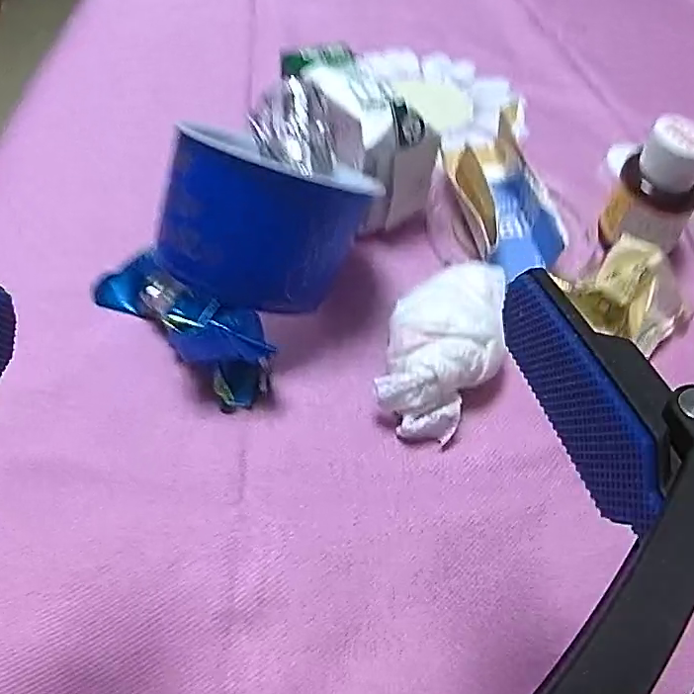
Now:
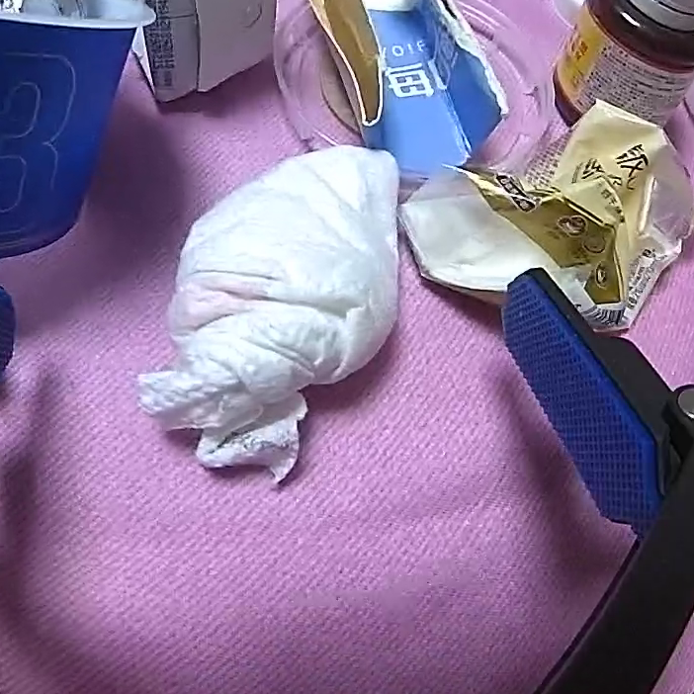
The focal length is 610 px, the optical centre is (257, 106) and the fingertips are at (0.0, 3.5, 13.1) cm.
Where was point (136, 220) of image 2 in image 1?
[345, 308]
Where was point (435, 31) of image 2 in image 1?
[526, 195]
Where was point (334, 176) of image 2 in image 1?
[471, 278]
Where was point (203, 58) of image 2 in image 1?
[391, 209]
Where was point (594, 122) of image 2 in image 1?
[620, 248]
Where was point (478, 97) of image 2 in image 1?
[551, 236]
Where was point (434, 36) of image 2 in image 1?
[525, 198]
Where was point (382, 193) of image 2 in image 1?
[497, 288]
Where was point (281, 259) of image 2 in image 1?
[453, 315]
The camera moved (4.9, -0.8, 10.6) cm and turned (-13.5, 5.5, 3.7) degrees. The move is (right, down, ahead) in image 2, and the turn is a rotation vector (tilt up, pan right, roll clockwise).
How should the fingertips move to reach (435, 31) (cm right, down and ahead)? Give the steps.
In image 1: (526, 195)
Lens distortion: too large to triangulate
Depth ≈ 16.7 cm
Right of the camera = (x - centre x) × depth / focal length = (435 - 257) × 16.7 / 610 = 4.9 cm
Down from the camera = (y - centre y) × depth / focal length = (31 - 106) × 16.7 / 610 = -2.1 cm
From the fingertips = (right, down, depth) - fingertips = (4.9, -2.1, 16.7) - (0.0, 3.5, 13.1) = (4.9, -5.6, 3.6) cm
If I closed now, would that point be between the fingertips? no
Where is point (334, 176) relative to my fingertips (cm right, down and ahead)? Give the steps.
In image 1: (471, 278)
Lens distortion: too large to triangulate
Depth ≈ 14.0 cm
Right of the camera = (x - centre x) × depth / focal length = (334 - 257) × 14.0 / 610 = 1.8 cm
Down from the camera = (y - centre y) × depth / focal length = (176 - 106) × 14.0 / 610 = 1.6 cm
From the fingertips = (right, down, depth) - fingertips = (1.8, 1.6, 14.0) - (0.0, 3.5, 13.1) = (1.8, -1.9, 0.9) cm
If I closed now, would that point be between the fingertips? maybe
